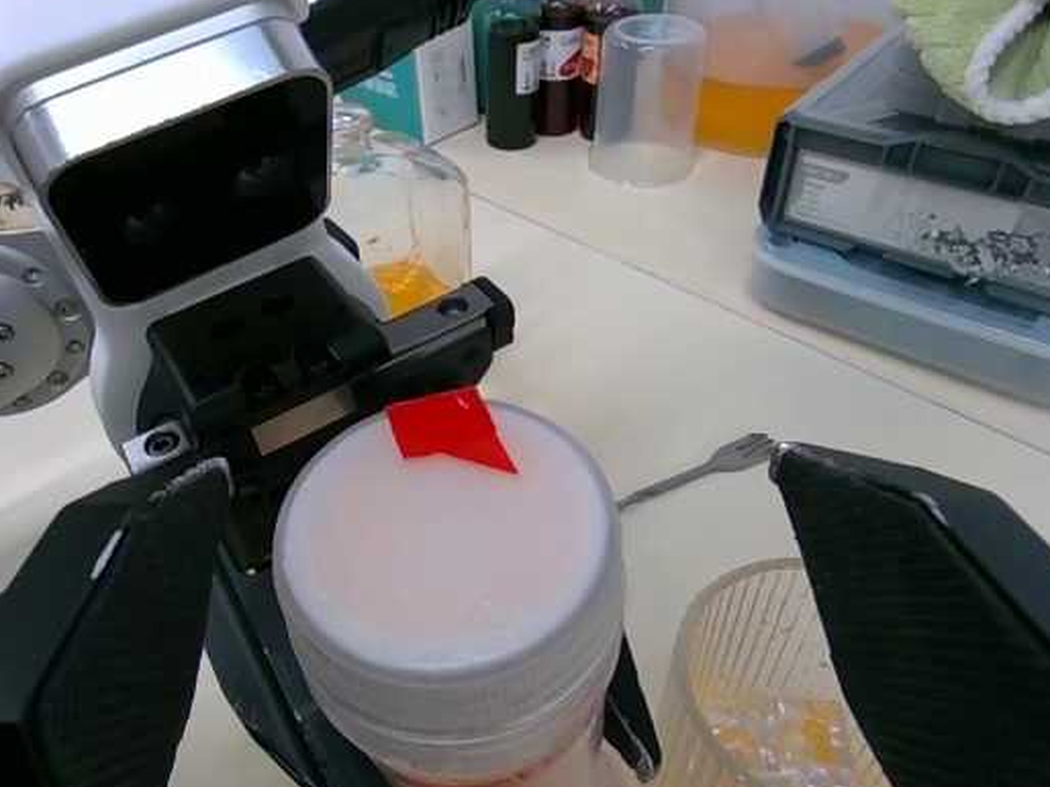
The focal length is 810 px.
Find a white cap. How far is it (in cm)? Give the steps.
Position in the image: (450, 589)
Edge pixels: (285, 609), (623, 578)
Size in the image = √((623 - 285)² + (609 - 578)²) = 339 px
Actual size ≈ 3.7 cm
Depth = focal length · actual size / size in the image = 810 · 3.7 / 339 = 8.8 cm
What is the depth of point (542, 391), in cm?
39.6
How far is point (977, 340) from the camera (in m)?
0.36
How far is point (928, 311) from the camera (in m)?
0.37
